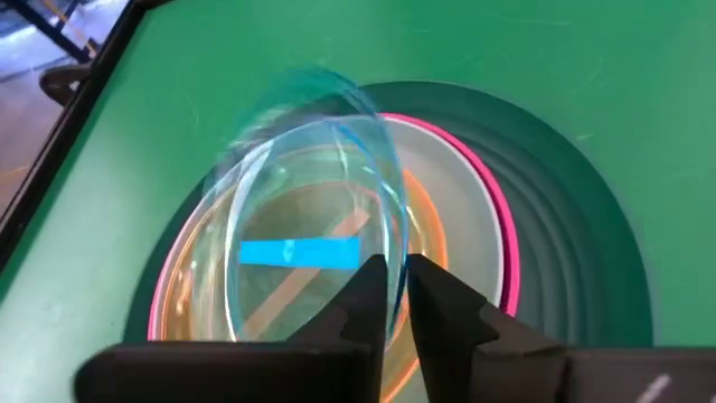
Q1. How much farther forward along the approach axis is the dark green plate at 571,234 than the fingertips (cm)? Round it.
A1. That'd be 5 cm.

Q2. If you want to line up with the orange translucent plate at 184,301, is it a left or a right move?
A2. The orange translucent plate at 184,301? left.

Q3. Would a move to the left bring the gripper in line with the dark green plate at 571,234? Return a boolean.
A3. False

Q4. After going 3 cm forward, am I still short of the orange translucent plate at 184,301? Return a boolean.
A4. True

